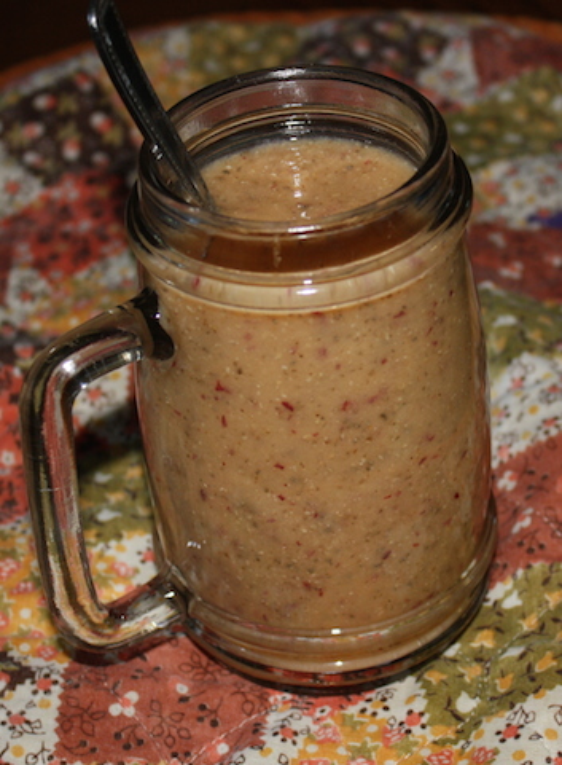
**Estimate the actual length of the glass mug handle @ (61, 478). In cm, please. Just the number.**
7.8

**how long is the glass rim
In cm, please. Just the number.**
7.1

